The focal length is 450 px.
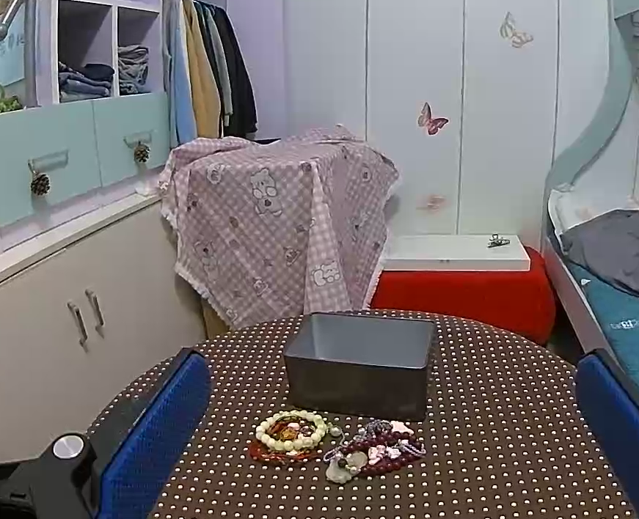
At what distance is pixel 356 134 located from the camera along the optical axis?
1834 mm

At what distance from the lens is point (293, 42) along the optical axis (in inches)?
68.77

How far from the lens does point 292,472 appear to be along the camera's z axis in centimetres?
37.7

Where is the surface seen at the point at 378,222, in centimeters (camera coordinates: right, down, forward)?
(21.9, -13.7, 166.8)

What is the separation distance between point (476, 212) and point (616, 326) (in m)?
0.93

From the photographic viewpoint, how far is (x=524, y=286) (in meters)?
1.53

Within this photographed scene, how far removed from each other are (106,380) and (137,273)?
0.979 ft

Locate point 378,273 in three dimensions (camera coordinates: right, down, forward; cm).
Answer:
(21.7, 5.3, 166.1)

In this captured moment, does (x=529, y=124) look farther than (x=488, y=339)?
Yes

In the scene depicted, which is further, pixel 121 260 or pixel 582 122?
pixel 582 122

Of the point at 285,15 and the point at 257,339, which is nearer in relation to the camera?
the point at 257,339

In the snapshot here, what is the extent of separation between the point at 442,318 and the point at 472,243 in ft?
4.10

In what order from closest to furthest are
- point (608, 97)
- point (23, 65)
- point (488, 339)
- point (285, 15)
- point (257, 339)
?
1. point (488, 339)
2. point (257, 339)
3. point (23, 65)
4. point (608, 97)
5. point (285, 15)

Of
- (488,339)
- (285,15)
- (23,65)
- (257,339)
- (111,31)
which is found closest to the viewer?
(488,339)

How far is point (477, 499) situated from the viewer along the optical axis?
0.32 metres

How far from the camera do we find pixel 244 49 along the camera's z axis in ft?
5.66

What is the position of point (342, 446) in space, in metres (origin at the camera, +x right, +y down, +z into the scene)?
(0.017, 0.173, 0.397)

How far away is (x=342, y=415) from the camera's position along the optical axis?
451 millimetres

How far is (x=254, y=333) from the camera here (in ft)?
2.02

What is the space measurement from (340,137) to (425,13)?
0.62 meters

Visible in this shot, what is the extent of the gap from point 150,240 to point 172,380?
1.20 meters

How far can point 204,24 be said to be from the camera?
143.8 centimetres

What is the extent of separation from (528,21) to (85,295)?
1.79 metres
